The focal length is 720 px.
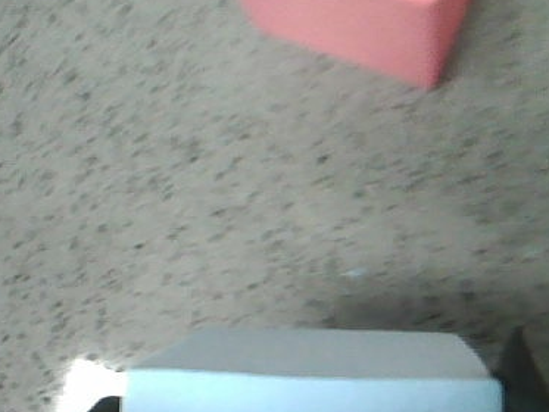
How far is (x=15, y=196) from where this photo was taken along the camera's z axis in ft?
0.808

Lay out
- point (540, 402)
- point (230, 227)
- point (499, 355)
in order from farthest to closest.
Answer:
point (230, 227)
point (499, 355)
point (540, 402)

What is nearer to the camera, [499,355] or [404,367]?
[404,367]

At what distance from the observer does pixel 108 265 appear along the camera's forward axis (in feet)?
0.774

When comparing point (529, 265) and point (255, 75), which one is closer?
point (529, 265)

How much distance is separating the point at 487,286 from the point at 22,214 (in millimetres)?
152

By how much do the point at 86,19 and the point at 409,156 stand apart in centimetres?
11.9

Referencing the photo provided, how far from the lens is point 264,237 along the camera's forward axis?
0.747ft

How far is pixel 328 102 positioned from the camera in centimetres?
23.2

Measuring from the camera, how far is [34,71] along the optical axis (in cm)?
25.3

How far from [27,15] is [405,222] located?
0.485 feet

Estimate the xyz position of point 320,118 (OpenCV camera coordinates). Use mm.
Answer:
(15, -28, 232)

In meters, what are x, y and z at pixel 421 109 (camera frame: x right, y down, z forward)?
(0.046, -0.030, 0.226)

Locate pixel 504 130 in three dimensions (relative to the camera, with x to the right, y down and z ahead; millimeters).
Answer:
(70, -23, 220)

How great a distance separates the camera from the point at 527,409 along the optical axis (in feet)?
0.319

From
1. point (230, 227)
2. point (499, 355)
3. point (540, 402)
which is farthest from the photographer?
point (230, 227)

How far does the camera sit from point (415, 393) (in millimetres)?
106

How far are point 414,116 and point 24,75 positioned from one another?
0.132 meters

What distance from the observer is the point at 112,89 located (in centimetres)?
24.6

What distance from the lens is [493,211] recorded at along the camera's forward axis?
0.216 metres

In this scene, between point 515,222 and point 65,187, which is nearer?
point 515,222

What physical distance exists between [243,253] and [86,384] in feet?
0.214

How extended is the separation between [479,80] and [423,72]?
21 mm
